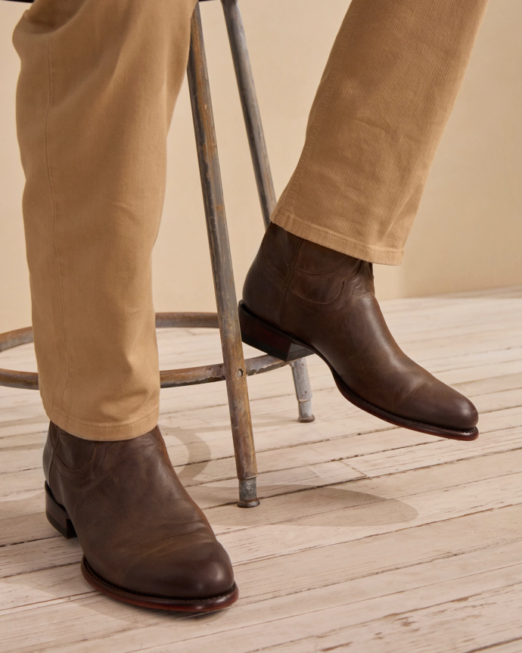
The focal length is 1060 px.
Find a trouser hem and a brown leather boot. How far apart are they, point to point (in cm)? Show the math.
Trouser hem: at (337, 240), depth ~ 117.3 cm
Brown leather boot: at (344, 334), depth ~ 118.9 cm
Offset across the image ~ 10.4 cm
Depth offset = 118.9 - 117.3 = 1.6 cm
Straight-line distance = sqrt(offset across the image**2 + depth offset**2) = sqrt(10.4**2 + 1.6**2) = 10.5 cm
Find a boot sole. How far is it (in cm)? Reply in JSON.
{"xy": [293, 344], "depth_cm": 125.4}
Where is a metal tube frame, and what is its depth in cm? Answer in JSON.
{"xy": [221, 265], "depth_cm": 117.2}
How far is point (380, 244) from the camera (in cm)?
119.1
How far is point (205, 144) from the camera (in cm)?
114.5
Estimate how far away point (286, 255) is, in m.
1.225
